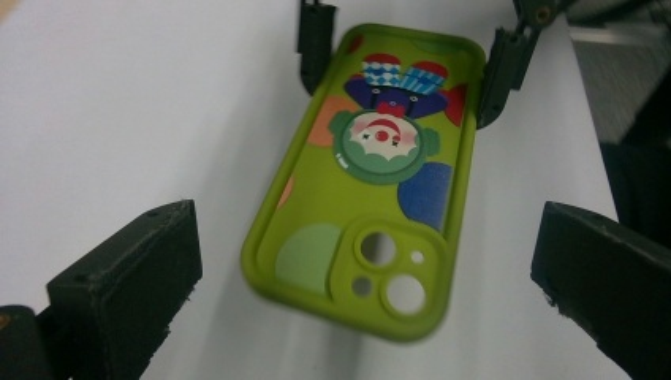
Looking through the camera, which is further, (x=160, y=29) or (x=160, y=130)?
(x=160, y=29)

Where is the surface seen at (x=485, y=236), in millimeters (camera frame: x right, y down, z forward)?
(90, 28, 206)

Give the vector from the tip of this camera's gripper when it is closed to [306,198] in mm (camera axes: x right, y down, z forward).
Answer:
(-21, -4, 20)

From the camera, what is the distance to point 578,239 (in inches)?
2.98

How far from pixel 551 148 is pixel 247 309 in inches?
8.76

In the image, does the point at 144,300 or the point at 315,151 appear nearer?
the point at 144,300

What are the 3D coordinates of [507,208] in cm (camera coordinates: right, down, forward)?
(10.7, 1.1, 21.4)

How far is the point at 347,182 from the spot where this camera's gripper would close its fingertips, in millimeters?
25

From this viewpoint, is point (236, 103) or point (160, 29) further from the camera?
point (160, 29)

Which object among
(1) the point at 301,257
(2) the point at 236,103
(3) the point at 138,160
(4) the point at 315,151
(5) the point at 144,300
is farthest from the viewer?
(2) the point at 236,103

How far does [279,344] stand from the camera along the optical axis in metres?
0.182

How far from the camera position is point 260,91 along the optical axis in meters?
0.261

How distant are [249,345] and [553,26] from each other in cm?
33.6

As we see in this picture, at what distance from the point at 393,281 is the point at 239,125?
17.5 centimetres

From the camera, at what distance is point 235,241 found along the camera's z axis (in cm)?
20.7

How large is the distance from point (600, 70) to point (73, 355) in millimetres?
1319

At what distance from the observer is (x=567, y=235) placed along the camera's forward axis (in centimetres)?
7.9

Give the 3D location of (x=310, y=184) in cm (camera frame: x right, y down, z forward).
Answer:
(-1.0, -0.2, 13.6)

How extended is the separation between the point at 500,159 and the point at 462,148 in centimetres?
10.7

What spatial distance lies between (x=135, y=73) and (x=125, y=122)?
0.160 ft

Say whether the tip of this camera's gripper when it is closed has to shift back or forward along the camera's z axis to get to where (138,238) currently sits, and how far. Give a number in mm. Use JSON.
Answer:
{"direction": "back", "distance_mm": 45}

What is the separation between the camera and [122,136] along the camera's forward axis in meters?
0.244

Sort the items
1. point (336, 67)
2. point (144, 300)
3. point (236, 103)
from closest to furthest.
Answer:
point (144, 300), point (336, 67), point (236, 103)

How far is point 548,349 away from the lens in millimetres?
179

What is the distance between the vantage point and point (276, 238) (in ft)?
0.415

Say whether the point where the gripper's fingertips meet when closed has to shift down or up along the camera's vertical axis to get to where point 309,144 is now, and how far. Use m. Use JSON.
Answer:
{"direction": "up", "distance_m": 0.027}

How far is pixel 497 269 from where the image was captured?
0.647 feet
